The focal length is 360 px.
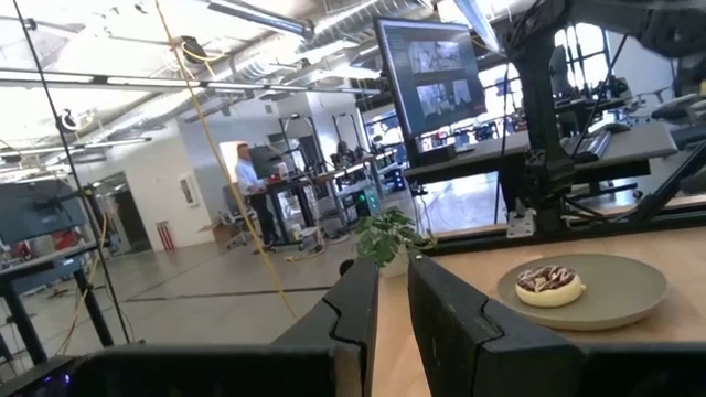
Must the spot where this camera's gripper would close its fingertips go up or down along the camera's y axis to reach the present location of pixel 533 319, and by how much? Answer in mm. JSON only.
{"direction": "down", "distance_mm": 132}

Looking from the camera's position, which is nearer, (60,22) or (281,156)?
(60,22)

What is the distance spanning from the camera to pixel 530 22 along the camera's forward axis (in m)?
0.59

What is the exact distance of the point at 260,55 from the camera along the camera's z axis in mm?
4724

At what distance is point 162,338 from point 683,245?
10.752 ft

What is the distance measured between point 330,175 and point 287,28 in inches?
72.39

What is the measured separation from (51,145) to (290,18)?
3623 mm

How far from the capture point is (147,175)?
582.0 centimetres

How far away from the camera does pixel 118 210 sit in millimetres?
5840

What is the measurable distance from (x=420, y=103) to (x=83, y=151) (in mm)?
6294

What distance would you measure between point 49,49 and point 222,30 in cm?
172.1

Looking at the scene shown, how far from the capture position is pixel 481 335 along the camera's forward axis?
0.06 meters

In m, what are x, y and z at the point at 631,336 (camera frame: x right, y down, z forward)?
(0.300, 0.147, 0.384)

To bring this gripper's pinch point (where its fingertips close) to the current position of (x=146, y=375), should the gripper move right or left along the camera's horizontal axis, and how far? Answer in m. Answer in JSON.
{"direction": "left", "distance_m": 0.031}

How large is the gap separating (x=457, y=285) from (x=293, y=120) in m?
5.53

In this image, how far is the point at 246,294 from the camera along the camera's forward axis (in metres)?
3.36

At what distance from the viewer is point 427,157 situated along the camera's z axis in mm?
1318

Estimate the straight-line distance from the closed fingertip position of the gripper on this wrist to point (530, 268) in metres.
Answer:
0.55

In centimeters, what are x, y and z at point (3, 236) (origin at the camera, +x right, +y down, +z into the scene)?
(-190.8, 18.7, 191.7)

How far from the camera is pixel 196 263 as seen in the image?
16.553ft

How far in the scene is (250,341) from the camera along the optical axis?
7.928 ft

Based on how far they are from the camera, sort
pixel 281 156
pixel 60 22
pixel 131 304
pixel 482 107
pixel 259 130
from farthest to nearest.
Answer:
pixel 259 130
pixel 281 156
pixel 131 304
pixel 60 22
pixel 482 107

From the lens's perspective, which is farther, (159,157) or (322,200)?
(159,157)

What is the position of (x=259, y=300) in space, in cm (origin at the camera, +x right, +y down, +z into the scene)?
(-83.9, 86.0, 311.1)

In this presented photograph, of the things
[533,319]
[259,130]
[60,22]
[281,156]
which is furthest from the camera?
[259,130]

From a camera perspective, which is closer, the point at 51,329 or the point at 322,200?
the point at 51,329

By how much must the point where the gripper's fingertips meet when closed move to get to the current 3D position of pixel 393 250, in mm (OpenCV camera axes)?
(64, 77, 596)
